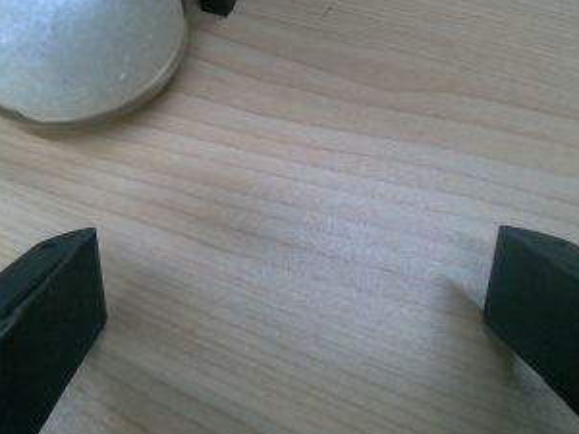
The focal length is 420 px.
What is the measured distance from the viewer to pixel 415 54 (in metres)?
0.17

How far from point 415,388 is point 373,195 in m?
0.06

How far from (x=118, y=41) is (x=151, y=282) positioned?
72mm

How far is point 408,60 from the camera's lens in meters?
0.16

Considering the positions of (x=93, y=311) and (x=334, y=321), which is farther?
(x=334, y=321)

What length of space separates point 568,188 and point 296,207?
8.6cm

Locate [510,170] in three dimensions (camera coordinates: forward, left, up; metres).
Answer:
(0.142, -0.071, 0.015)

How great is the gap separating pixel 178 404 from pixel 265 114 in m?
0.10

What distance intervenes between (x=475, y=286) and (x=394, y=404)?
0.04 metres

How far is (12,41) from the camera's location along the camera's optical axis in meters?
0.11

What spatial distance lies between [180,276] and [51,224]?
4.5 centimetres

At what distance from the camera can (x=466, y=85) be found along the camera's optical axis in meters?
0.16

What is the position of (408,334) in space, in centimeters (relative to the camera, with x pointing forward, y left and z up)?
(11.6, -3.2, -3.2)

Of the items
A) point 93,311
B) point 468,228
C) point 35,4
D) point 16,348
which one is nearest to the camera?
point 16,348

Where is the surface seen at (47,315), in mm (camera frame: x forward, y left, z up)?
(66, 40, -16)

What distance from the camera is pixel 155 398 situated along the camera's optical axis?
10.5 cm

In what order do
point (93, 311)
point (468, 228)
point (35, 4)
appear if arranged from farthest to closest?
point (468, 228)
point (35, 4)
point (93, 311)

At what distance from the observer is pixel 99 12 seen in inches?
4.44

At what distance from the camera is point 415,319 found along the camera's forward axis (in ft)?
0.39

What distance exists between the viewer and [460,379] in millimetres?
112

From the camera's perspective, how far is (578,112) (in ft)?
0.51

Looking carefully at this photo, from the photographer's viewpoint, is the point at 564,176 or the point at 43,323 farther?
the point at 564,176
